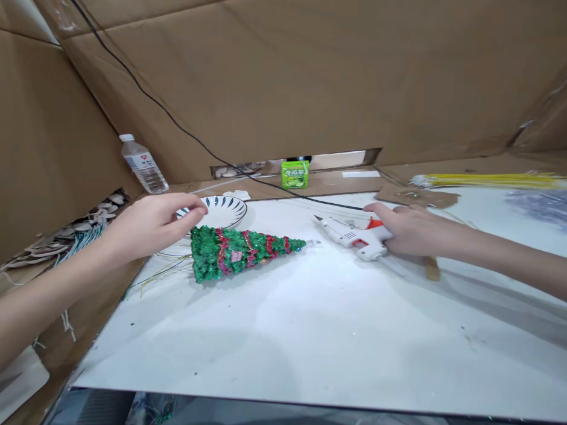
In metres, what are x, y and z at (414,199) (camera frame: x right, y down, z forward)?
(0.253, -0.035, 0.443)

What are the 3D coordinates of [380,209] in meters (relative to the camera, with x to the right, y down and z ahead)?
(0.136, -0.005, 0.310)

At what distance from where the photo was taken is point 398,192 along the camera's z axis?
0.466 metres

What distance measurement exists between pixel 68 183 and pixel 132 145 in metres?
0.199

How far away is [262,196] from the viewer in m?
0.489

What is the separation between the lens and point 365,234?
313mm

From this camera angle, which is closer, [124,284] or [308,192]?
[124,284]

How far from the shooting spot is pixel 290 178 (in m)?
0.500

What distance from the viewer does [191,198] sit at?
8.11 inches

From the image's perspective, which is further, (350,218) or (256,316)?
(350,218)

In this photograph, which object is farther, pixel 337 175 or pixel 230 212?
pixel 337 175

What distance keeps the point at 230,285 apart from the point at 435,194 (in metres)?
0.460

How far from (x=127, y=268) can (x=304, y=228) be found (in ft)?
1.050

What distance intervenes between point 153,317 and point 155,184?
0.497 metres

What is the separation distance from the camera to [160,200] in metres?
0.174

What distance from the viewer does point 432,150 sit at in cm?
60.0

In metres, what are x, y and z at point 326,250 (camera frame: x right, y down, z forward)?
(0.066, 0.080, 0.317)

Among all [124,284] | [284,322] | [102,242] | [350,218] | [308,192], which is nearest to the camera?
[102,242]

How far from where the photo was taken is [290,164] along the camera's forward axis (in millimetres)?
479

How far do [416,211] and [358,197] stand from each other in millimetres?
195

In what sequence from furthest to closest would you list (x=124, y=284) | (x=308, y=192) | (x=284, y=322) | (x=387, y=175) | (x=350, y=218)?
1. (x=387, y=175)
2. (x=308, y=192)
3. (x=350, y=218)
4. (x=124, y=284)
5. (x=284, y=322)

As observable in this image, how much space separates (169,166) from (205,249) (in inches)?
19.39

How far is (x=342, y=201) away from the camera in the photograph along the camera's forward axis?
0.459 meters
